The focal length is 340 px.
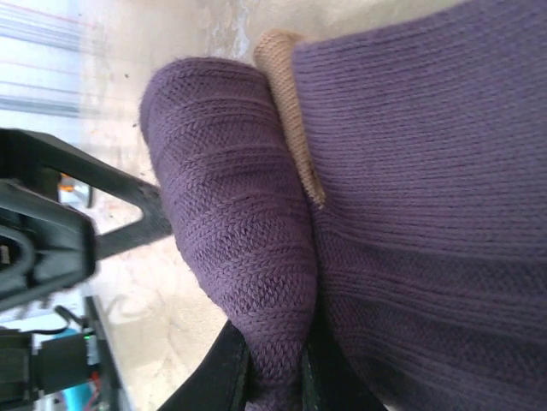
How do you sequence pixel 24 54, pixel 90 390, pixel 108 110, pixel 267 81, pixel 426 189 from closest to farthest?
1. pixel 426 189
2. pixel 267 81
3. pixel 108 110
4. pixel 90 390
5. pixel 24 54

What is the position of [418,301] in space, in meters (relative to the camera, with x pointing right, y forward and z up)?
(0.030, 0.069, -0.020)

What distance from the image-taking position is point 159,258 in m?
0.235

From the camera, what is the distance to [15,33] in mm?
536

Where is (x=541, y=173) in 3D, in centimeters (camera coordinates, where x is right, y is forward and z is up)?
(4.4, 5.5, 0.5)

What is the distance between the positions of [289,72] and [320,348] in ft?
0.217

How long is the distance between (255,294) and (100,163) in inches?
4.01

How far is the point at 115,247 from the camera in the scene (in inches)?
5.39

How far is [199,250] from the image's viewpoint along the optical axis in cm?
7.5

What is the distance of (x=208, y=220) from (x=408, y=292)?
45 mm

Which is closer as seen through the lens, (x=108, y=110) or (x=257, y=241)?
(x=257, y=241)

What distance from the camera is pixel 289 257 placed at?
72 millimetres

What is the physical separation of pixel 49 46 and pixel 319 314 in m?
0.680

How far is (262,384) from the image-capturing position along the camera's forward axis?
67 millimetres

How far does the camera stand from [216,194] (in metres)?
0.074

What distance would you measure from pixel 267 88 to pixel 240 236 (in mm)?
44

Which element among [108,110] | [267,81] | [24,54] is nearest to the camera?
[267,81]

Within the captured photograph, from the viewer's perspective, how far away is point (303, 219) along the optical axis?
0.085m

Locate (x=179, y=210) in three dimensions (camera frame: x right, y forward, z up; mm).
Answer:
(-22, 78, -2)

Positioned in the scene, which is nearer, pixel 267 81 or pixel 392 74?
pixel 392 74

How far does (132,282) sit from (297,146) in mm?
261

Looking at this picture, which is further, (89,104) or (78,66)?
(78,66)

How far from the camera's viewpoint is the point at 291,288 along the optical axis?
70 mm
